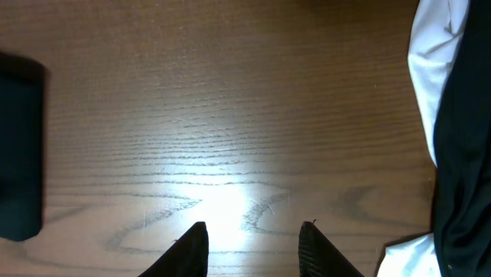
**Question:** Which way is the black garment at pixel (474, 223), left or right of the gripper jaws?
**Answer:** Right, no doubt.

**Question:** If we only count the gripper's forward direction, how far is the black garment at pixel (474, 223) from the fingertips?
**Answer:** The black garment at pixel (474, 223): 12.1 cm.

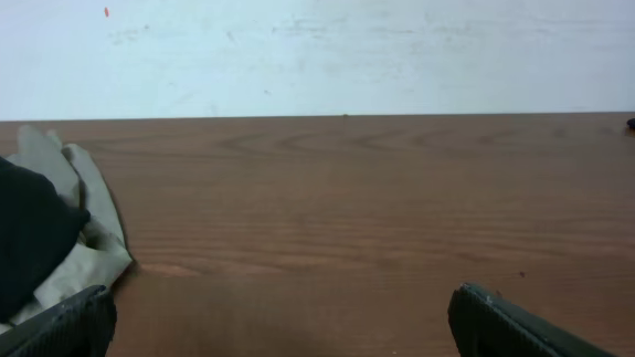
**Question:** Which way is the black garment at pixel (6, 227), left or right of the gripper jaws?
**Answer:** Left, no doubt.

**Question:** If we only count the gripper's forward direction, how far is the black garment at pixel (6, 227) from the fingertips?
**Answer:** The black garment at pixel (6, 227): 13.7 cm.

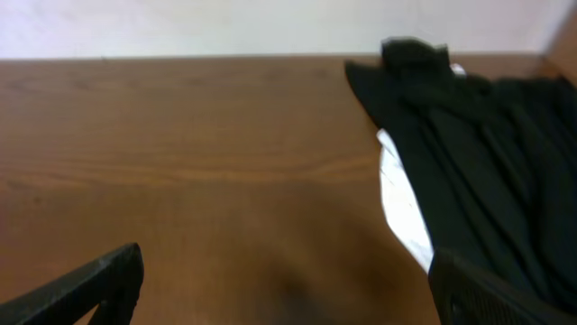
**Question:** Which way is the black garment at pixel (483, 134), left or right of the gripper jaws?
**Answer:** Right, no doubt.

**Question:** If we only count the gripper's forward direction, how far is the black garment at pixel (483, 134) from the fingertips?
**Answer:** The black garment at pixel (483, 134): 24.2 cm.

